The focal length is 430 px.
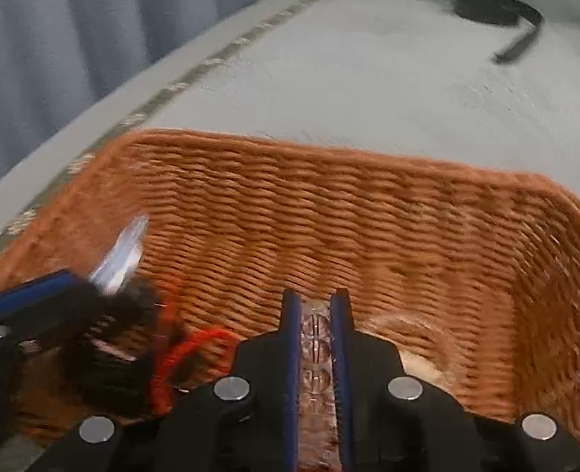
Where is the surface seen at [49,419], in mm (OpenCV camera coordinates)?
(-92, 71, 137)

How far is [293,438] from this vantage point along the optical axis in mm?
75

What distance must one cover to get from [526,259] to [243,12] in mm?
761

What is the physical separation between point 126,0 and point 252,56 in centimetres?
25.0

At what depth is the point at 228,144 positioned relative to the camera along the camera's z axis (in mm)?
251

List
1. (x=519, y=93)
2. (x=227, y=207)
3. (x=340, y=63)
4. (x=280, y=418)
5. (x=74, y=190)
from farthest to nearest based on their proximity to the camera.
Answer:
(x=340, y=63)
(x=519, y=93)
(x=227, y=207)
(x=74, y=190)
(x=280, y=418)

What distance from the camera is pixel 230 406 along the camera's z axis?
0.256 ft

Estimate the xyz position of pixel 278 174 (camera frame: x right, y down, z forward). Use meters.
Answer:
(-0.007, -0.035, 0.247)

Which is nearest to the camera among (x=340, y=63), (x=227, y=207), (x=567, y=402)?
(x=567, y=402)

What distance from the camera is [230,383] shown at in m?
0.083

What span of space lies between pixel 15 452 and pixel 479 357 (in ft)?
0.795

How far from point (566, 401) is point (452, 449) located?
0.123m

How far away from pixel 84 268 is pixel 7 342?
0.420ft

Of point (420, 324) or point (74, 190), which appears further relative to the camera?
point (74, 190)

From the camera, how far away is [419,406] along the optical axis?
2.95 inches

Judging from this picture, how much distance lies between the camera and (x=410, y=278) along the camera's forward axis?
0.771ft

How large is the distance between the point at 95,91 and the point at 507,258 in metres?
0.619

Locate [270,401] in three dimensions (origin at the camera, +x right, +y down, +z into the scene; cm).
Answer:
(-0.4, 3.4, 8.3)

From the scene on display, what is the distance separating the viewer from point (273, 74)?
0.495 meters

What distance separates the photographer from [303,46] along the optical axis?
571 mm

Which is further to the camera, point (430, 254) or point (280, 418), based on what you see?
point (430, 254)

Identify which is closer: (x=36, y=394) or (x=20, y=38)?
(x=36, y=394)

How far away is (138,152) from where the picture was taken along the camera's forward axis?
0.873 feet
